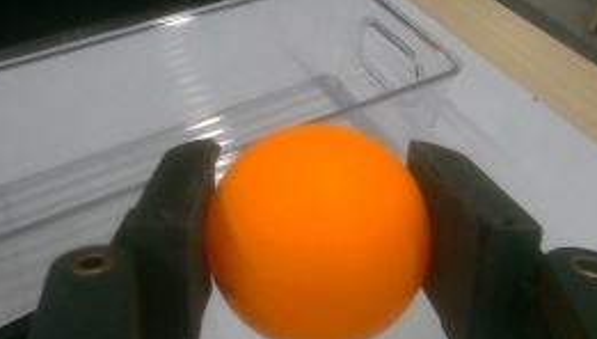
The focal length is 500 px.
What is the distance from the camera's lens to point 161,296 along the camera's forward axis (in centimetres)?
7.1

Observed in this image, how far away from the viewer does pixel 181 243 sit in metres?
0.070

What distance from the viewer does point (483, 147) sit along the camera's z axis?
0.979 feet

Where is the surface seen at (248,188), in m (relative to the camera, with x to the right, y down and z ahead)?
(-0.008, 0.003, 0.080)

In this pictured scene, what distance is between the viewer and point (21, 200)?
252 millimetres

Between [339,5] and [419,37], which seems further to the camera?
[339,5]

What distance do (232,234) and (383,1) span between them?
8.69 inches

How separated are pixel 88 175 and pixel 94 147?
0.018 m

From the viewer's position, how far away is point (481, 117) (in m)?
0.315

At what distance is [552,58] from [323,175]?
37.8 centimetres

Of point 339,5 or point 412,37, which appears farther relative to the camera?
point 339,5

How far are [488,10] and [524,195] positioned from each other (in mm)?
218

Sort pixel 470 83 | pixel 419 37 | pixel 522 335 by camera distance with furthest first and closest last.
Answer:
1. pixel 470 83
2. pixel 419 37
3. pixel 522 335

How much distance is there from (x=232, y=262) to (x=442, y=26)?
1.142ft

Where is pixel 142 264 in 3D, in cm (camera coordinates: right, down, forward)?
(-2.2, 1.3, 7.0)

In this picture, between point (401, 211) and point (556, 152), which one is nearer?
point (401, 211)

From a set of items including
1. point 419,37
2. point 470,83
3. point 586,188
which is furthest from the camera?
point 470,83

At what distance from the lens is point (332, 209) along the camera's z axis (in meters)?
0.076

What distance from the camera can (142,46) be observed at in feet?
0.796

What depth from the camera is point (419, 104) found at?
0.757 feet

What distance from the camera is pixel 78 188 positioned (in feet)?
0.850

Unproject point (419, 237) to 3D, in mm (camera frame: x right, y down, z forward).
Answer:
(20, 11, 83)

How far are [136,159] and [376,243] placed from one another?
223 millimetres
